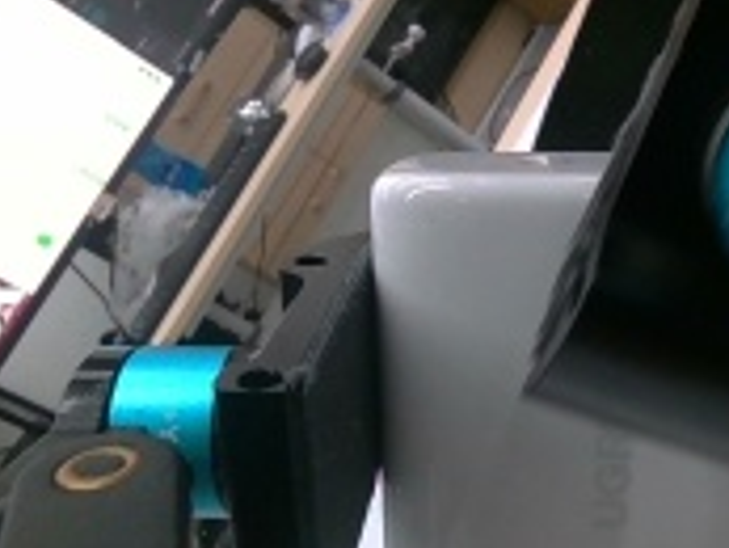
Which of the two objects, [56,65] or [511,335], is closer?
[511,335]

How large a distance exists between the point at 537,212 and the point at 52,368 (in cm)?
313.2

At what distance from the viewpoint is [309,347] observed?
7.3cm

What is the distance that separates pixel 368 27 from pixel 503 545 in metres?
1.495

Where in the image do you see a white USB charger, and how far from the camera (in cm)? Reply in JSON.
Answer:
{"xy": [558, 486], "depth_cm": 8.1}

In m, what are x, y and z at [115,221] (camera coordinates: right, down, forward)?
(-0.447, -0.096, 1.794)

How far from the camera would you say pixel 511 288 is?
79mm

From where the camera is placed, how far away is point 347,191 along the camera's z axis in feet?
6.769

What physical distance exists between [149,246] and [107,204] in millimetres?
102

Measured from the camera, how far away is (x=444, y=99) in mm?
2771

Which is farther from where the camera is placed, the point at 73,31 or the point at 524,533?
the point at 73,31

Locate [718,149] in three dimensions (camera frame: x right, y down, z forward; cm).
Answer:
(2.7, -1.0, 6.7)

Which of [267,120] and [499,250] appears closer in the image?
[499,250]

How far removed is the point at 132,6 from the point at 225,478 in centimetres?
180.6

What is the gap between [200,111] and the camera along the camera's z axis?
8.251 ft

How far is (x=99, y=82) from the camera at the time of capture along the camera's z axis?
1707 millimetres

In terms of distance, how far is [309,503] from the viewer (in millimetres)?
71

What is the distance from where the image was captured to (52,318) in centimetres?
301.1
